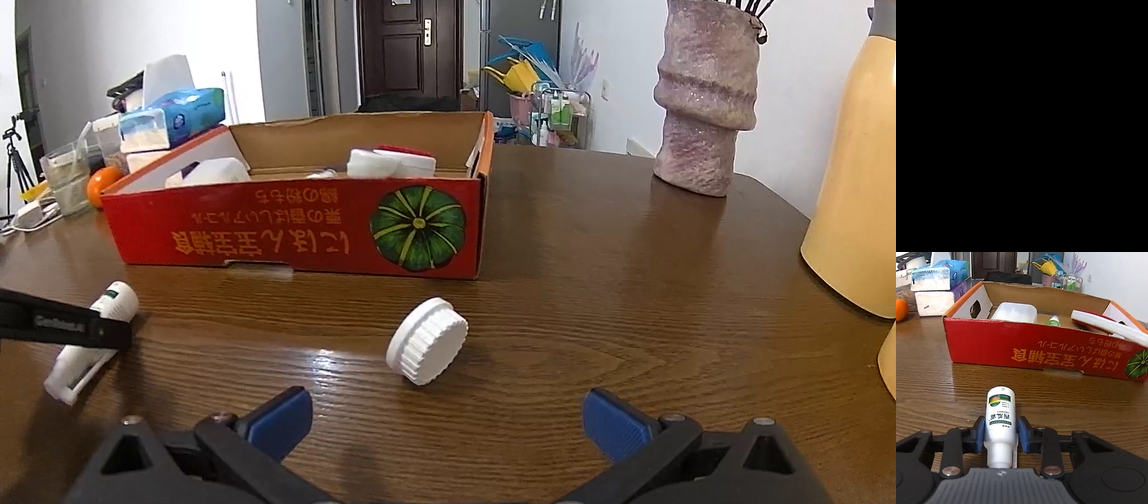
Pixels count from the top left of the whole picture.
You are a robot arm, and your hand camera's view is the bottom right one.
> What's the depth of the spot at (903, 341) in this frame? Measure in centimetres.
26.8 centimetres
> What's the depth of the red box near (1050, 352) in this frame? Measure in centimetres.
21.7 centimetres
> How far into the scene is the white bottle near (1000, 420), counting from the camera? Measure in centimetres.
13.4 centimetres
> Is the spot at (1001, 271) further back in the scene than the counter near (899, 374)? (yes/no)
yes
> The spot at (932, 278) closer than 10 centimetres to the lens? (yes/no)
no
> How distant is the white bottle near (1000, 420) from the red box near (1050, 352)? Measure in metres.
0.118 metres
